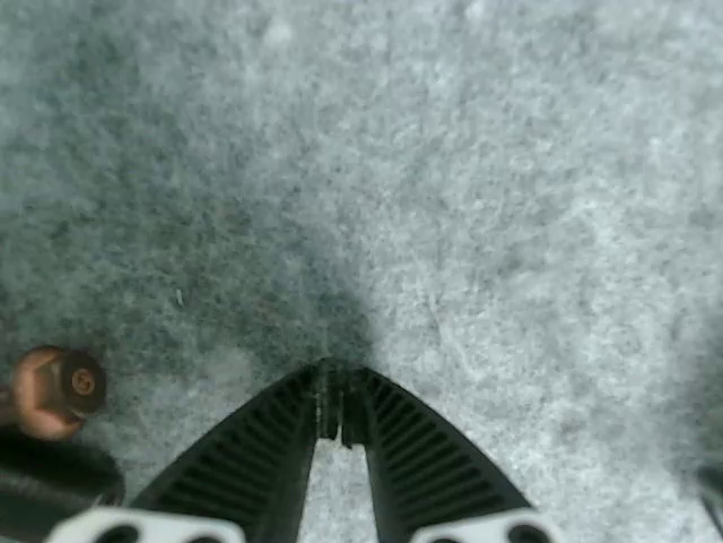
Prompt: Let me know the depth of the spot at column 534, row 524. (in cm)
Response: Around 7.9cm.

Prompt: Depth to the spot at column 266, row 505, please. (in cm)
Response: Around 8.0cm.

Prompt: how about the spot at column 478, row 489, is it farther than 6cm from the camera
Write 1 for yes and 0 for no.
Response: 1

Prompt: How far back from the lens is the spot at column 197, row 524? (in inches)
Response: Around 2.9in.

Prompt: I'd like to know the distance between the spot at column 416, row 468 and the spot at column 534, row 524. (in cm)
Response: Around 2.1cm.

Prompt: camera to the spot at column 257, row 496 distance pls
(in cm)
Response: Around 8.1cm.

